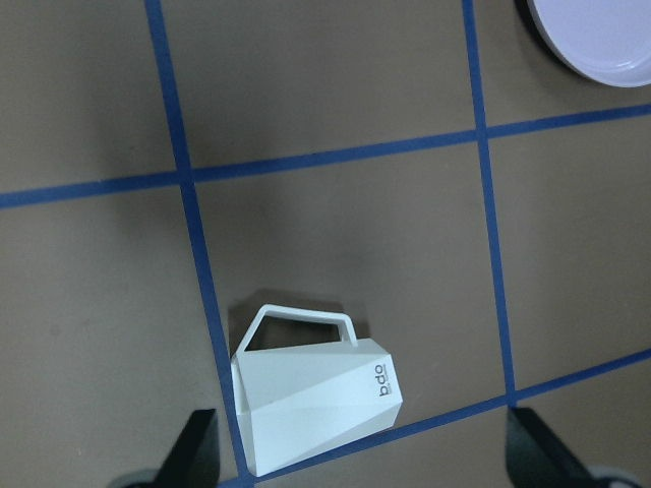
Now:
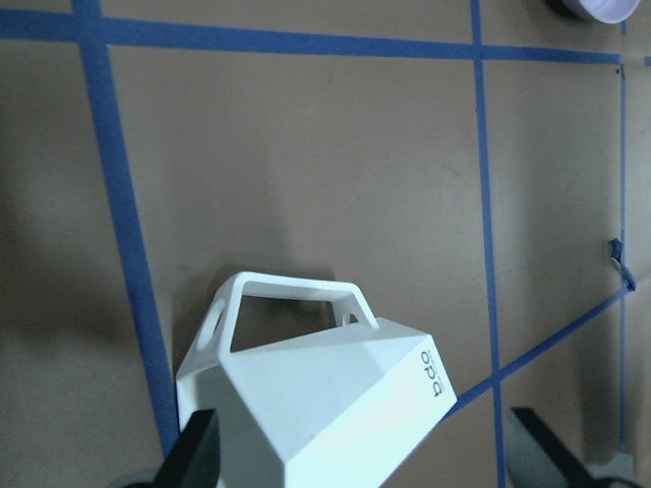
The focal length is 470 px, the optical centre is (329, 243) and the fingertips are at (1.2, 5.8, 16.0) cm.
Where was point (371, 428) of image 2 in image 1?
[318, 406]
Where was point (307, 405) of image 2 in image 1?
[276, 385]
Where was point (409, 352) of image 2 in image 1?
[365, 364]
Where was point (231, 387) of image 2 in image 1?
[239, 370]
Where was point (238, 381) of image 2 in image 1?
[241, 367]
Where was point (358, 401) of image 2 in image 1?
[311, 388]
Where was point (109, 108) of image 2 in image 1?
[195, 216]
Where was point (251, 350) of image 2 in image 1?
[259, 351]
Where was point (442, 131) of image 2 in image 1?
[444, 200]
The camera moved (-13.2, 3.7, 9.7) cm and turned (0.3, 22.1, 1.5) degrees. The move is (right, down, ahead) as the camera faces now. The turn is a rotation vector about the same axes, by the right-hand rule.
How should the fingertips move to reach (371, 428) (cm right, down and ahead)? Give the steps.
Same point in image 1: (318, 406)
Lens distortion: small
Corrected for the turn = (318, 406) rotated by (-0.3, -22.1, -1.5) degrees = (130, 426)
Shift in x = 130 - 371 = -241 px
Pixels from centre = 130 - 329 = -199 px
Depth = (focal length * move right - pixels from centre * move ahead) / shift = (470 * (-13.2) - (-199) * 9.7) / (-241) = (-6204 - (-1930.3)) / (-241) = -4273.7 / (-241) = 17.7 cm
Right of the camera = (x - centre x) * depth / focal length = (371 - 329) * 17.7 / 470 = 1.6 cm
Down from the camera = (y - centre y) * depth / focal length = (428 - 243) * 17.7 / 470 = 7.0 cm
Offset = (right, down, depth) - fingertips = (1.6, 7.0, 17.7) - (1.2, 5.8, 16.0) = (0.4, 1.2, 1.7) cm
Between the fingers? no
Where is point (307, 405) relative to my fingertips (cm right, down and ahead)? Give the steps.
Same point in image 1: (276, 385)
Lens distortion: small
Corrected for the turn = (276, 385) rotated by (-0.3, -22.1, -1.5) degrees = (78, 410)
Shift in x = 78 - 307 = -229 px
Pixels from centre = 78 - 329 = -251 px
Depth = (focal length * move right - pixels from centre * move ahead) / shift = (470 * (-13.2) - (-251) * 9.7) / (-229) = (-6204 - (-2434.7)) / (-229) = -3769.3 / (-229) = 16.5 cm
Right of the camera = (x - centre x) * depth / focal length = (307 - 329) * 16.5 / 470 = -0.8 cm
Down from the camera = (y - centre y) * depth / focal length = (405 - 243) * 16.5 / 470 = 5.7 cm
Offset = (right, down, depth) - fingertips = (-0.8, 5.7, 16.5) - (1.2, 5.8, 16.0) = (-2.0, -0.1, 0.5) cm
Between the fingers? yes
